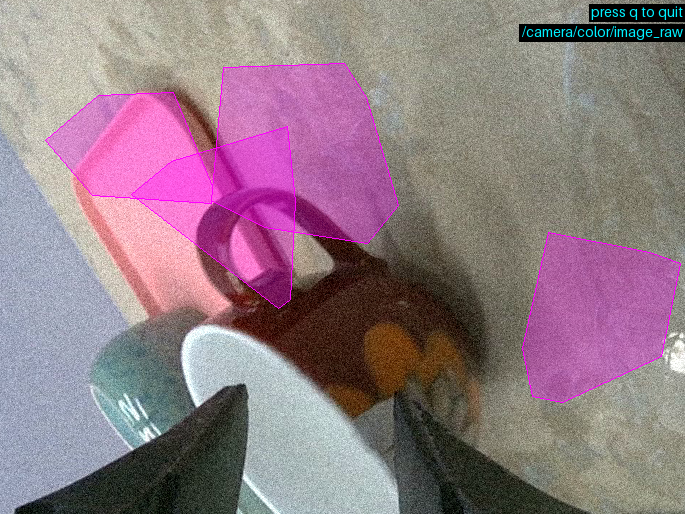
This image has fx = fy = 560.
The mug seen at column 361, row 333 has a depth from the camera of 7 in.
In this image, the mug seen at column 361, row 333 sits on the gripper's right.
